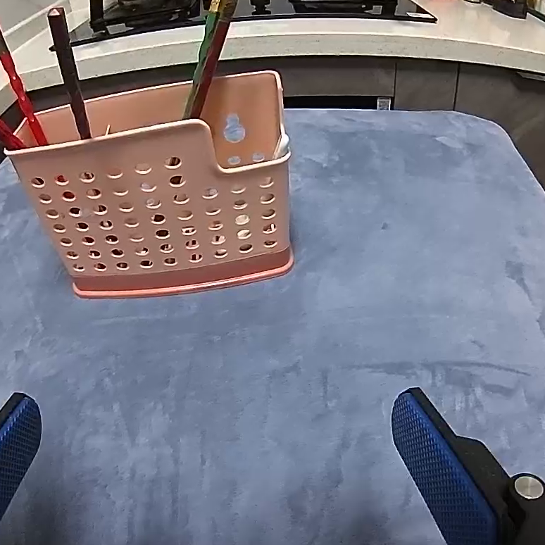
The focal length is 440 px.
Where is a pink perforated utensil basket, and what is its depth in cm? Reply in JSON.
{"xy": [162, 205], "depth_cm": 28.8}
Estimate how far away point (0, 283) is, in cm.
38.8
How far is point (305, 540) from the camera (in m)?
0.21
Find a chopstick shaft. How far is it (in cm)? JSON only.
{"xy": [56, 17], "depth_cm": 16.2}
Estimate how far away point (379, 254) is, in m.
0.35
